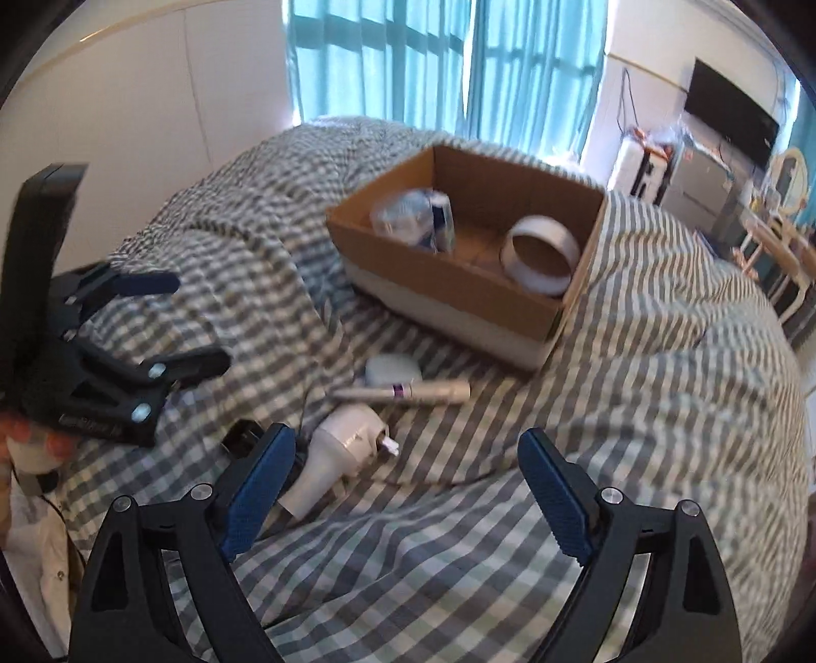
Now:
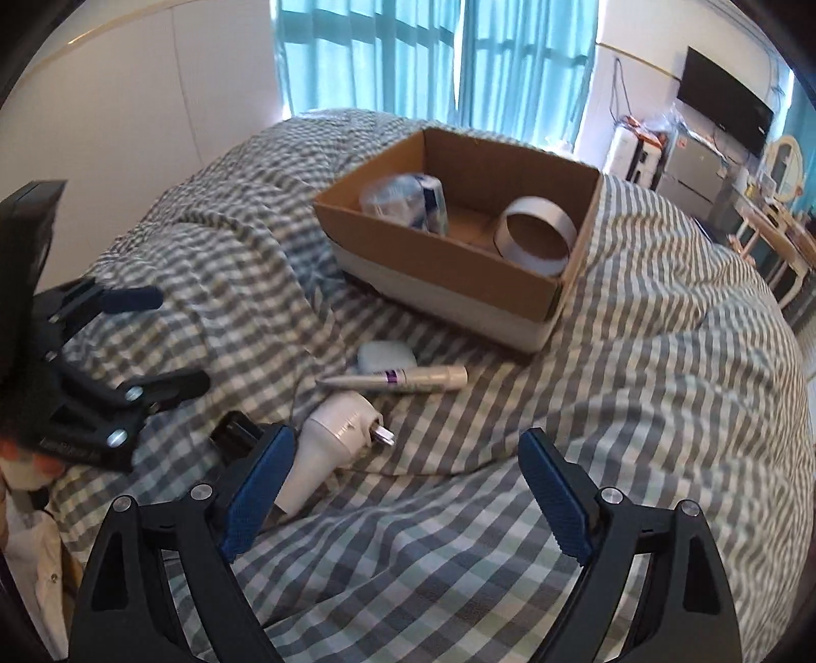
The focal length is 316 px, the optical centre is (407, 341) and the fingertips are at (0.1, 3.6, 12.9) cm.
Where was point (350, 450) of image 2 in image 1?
[356, 459]
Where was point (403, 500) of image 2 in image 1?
[406, 508]
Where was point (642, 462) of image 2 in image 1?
[633, 478]
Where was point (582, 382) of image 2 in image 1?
[579, 399]
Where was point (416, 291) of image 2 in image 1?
[422, 307]
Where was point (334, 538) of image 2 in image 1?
[342, 543]
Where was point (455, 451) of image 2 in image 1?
[457, 462]
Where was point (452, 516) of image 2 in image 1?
[453, 523]
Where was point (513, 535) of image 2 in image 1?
[509, 542]
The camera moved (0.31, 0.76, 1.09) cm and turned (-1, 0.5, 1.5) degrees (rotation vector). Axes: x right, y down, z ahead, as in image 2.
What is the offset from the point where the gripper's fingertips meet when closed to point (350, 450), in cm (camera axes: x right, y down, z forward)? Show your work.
In image 1: (356, 459)
Lens distortion: small
With the camera's turn undone = (356, 459) rotated by (1, -0.5, -1.5) degrees = (357, 454)
Shift in x = 357 - 350 = 7 px, too small to triangulate
Depth ≈ 19.9 cm
Right of the camera ≈ -3.8 cm
Down from the camera ≈ 7.2 cm
Offset = (right, down, depth) - fingertips = (-3.8, 7.2, 19.9) - (0.1, 3.6, 12.9) = (-3.9, 3.6, 7.0) cm
Is that point where the fingertips would close? no
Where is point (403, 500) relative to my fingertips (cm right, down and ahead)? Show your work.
In image 1: (406, 508)
Lens distortion: too large to triangulate
Depth ≈ 18.0 cm
Right of the camera ≈ -0.2 cm
Down from the camera ≈ 10.0 cm
Offset = (right, down, depth) - fingertips = (-0.2, 10.0, 18.0) - (0.1, 3.6, 12.9) = (-0.3, 6.4, 5.1) cm
Is that point where the fingertips would close? no
